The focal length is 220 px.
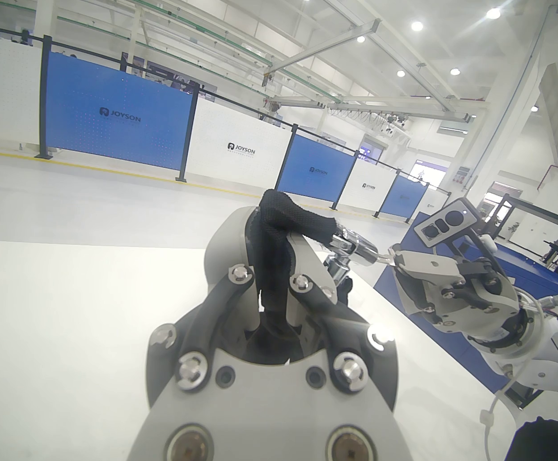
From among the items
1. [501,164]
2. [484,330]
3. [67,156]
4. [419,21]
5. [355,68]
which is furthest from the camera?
[355,68]

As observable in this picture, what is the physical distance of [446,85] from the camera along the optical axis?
401.0 centimetres

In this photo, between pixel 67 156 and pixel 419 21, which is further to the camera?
pixel 419 21

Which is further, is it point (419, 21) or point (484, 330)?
point (419, 21)

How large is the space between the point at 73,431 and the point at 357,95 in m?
7.794

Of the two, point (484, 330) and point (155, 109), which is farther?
point (155, 109)

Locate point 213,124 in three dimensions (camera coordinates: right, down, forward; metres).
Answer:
(-0.902, -1.473, 2.905)

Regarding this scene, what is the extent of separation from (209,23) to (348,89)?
13.359 feet

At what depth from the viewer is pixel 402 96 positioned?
519.5 centimetres

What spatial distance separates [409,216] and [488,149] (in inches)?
72.43

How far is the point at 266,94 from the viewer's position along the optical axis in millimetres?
6106

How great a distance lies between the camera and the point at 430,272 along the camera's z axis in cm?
16.9

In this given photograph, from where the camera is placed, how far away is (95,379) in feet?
0.740

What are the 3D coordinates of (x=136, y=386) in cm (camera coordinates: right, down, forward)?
(-16.8, 18.5, 23.6)

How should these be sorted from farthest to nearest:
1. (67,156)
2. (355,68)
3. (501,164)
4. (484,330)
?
(355,68) > (501,164) > (67,156) > (484,330)

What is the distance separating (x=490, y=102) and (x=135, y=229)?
19.497 ft

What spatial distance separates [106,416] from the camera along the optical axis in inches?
7.87

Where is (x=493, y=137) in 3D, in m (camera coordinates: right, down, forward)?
(3.892, -1.675, 3.659)

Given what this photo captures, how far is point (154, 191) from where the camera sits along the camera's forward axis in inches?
96.18

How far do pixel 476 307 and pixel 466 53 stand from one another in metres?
5.950

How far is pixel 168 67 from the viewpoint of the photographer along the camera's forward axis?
15.173 ft

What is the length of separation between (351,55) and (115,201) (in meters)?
5.851

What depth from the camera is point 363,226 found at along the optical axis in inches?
148.78
